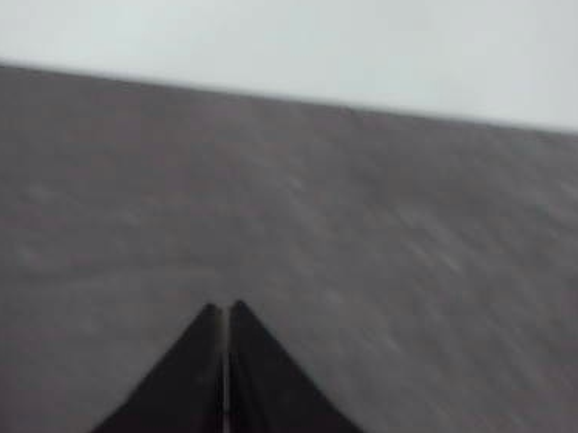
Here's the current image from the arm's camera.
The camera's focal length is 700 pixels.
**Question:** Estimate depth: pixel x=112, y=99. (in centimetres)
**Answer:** About 73.2 centimeters

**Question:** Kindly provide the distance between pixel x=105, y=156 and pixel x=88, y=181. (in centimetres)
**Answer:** About 4.3 centimeters

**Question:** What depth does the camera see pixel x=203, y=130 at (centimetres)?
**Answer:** About 75.8 centimeters

